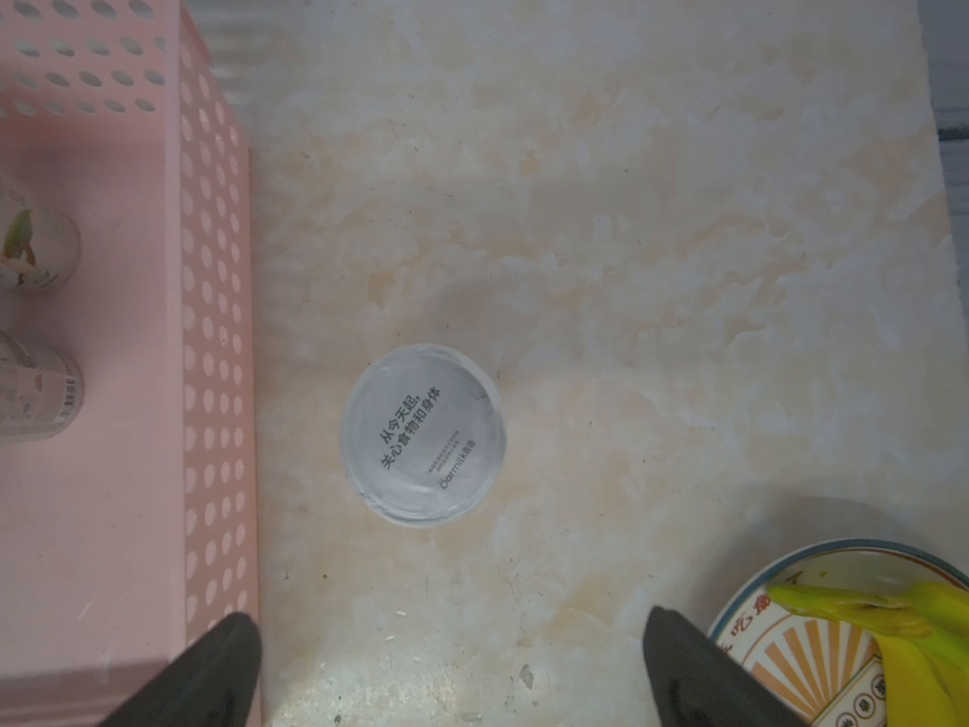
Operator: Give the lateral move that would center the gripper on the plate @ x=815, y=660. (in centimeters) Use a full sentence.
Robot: For the fingers to line up with the plate @ x=815, y=660, the hand should shift 19.4 cm right.
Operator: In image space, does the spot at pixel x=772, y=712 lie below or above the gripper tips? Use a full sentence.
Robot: The spot at pixel x=772, y=712 appears below the gripper tips in the image.
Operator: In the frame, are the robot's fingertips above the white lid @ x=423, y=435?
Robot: No.
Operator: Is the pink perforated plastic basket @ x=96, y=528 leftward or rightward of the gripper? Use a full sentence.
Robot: In the photo, the pink perforated plastic basket @ x=96, y=528 is found to the left of the gripper.
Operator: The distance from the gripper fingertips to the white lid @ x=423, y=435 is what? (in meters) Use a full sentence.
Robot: The Euclidean distance from the gripper fingertips to the white lid @ x=423, y=435 is 0.084 m.
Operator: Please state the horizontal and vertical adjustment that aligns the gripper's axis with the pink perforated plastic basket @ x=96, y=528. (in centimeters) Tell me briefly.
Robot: Go 18.7 cm left and 6.8 cm down.
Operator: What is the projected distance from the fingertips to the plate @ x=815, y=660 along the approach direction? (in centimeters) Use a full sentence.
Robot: The plate @ x=815, y=660 lies ahead of the gripper tips, along the gripper axis, by 7.3 cm.
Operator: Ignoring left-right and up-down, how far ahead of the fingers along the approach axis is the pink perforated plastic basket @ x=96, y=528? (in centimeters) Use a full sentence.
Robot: Counting only the direction the gripper points, the pink perforated plastic basket @ x=96, y=528 is ahead of the jaw tips by 9.3 cm.
